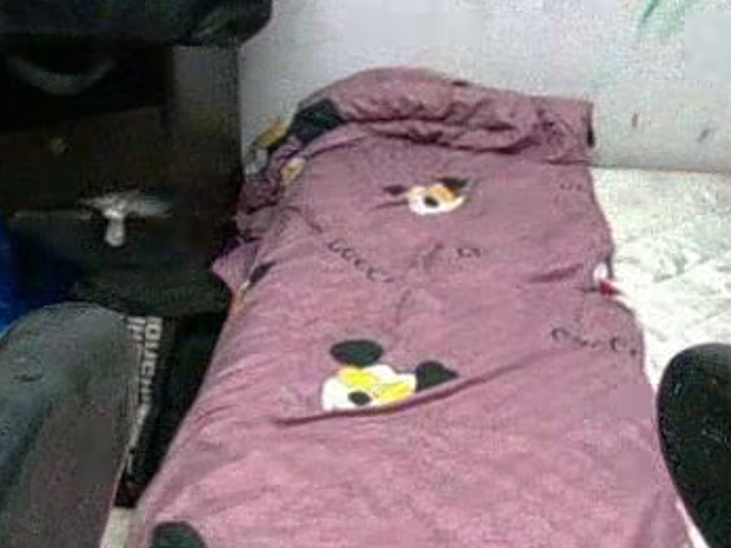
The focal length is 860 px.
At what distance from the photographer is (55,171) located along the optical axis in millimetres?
1125

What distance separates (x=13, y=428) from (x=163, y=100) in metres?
1.061

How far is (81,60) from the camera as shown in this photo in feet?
3.338

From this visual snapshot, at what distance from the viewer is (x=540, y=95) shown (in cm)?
141.0

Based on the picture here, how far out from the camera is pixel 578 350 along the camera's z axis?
85.0 cm

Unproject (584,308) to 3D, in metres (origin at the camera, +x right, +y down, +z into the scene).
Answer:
(0.235, 0.038, 0.925)

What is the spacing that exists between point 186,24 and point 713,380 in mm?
996

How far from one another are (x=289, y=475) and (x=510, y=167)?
0.750m

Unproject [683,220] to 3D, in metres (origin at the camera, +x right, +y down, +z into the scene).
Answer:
(0.455, -0.076, 1.238)

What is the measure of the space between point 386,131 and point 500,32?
241mm

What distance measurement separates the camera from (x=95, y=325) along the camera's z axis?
0.092 metres

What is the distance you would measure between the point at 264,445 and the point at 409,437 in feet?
0.398

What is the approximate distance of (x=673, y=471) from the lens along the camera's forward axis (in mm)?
104

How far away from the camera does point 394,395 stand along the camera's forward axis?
2.543 ft

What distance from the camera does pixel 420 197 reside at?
3.878ft

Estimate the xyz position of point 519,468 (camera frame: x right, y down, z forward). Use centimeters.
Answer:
(12.2, 15.6, 67.8)

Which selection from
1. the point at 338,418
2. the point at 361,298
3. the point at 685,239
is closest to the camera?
the point at 338,418

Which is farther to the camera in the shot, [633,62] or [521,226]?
[633,62]

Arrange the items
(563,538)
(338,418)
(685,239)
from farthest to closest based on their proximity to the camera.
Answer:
(685,239) → (338,418) → (563,538)

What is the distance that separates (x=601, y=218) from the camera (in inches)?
45.66

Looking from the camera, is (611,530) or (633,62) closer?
(611,530)

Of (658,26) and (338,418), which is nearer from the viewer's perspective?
(338,418)

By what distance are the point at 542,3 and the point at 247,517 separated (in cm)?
101.5
